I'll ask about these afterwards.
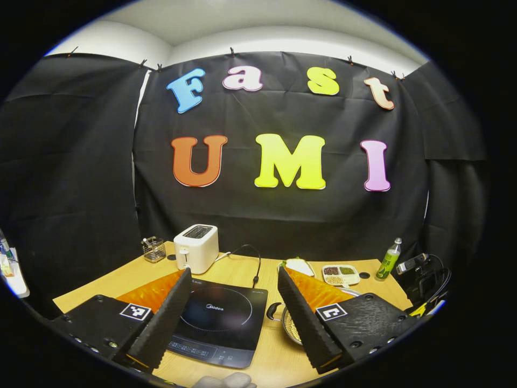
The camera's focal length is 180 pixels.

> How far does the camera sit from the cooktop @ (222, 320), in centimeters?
29.4
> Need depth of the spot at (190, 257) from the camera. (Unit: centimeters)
51.5
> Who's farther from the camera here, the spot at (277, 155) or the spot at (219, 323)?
spot at (277, 155)
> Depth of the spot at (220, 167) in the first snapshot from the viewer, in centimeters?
79.2
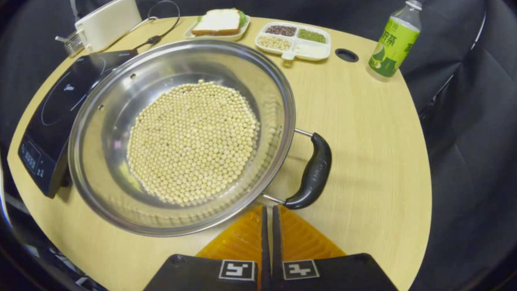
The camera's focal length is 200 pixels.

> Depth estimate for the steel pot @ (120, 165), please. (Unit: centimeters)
20.7
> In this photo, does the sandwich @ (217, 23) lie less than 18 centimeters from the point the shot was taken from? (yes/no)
no
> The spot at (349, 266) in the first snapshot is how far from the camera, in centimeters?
57.1
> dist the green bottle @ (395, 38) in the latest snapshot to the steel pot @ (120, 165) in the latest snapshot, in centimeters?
48.7
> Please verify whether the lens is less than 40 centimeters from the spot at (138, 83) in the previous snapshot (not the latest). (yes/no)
no
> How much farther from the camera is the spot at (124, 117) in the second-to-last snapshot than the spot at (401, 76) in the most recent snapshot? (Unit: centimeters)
32.1
